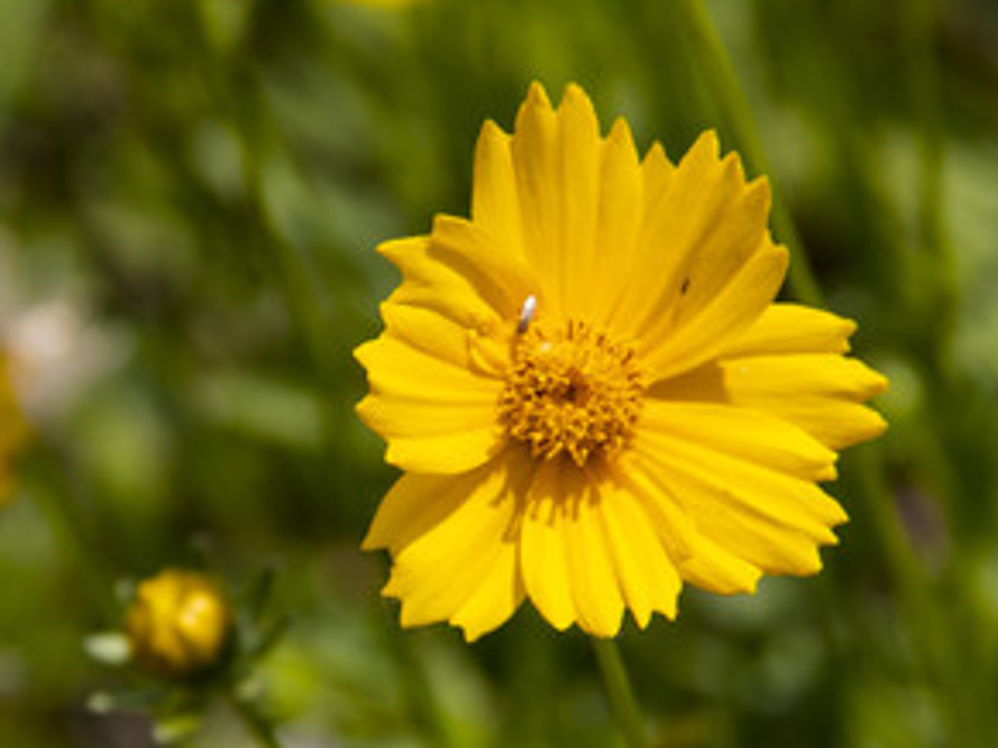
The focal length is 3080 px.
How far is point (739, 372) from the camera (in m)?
0.29
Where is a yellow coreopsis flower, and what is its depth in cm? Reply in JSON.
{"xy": [605, 389], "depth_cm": 29.1}
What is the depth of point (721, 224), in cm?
28.5
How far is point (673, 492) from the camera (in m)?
0.29
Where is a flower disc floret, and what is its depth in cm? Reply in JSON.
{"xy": [571, 392], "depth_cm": 29.0}
